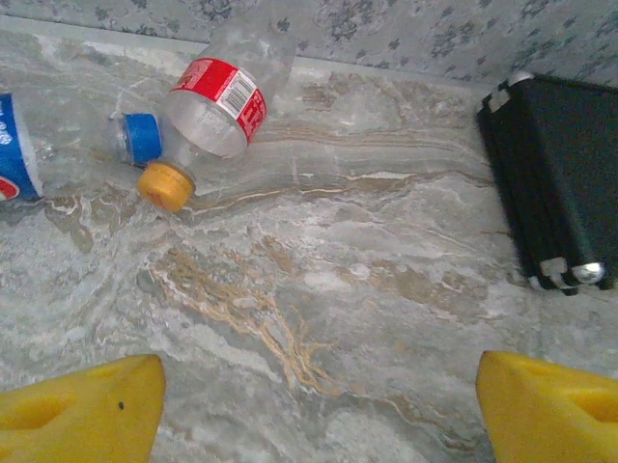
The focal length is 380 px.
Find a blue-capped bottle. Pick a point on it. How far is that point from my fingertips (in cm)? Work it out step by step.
Where the fingertips would meet: pixel (319, 374), depth ~ 9.3 cm
Blue-capped bottle: pixel (141, 138), depth ~ 23.3 cm
Ahead = object depth - fingertip depth = 23.3 - 9.3 = 14.0 cm
Right of the fingertips ~ -10.8 cm
Down from the fingertips ~ -9.3 cm
Total distance = sqrt(ahead**2 + right**2 + down**2) = sqrt(14.0**2 + (-10.8)**2 + (-9.3)**2) = 20.0 cm
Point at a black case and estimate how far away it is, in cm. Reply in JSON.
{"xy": [555, 177], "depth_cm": 33.0}
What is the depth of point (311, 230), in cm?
29.6
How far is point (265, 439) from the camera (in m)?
0.239
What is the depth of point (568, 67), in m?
0.460
